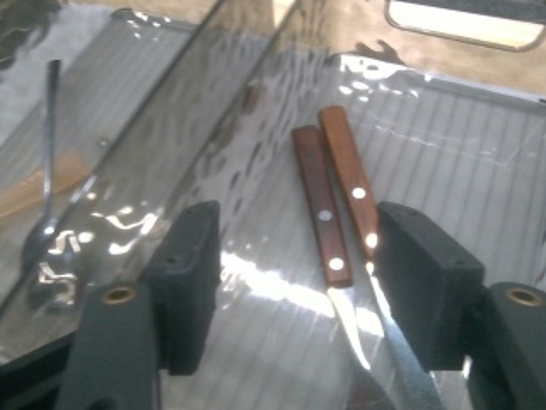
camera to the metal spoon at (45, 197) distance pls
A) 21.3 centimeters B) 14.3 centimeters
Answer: A)
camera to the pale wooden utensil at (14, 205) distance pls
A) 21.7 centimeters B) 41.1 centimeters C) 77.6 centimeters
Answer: A)
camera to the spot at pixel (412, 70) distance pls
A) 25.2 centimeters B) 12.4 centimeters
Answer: A)
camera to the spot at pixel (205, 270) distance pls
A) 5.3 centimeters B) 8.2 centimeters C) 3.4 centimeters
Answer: B)
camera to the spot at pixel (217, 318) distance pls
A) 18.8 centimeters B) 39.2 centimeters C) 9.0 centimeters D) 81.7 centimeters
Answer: A)
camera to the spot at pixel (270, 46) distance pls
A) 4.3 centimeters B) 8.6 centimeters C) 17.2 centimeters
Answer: C)
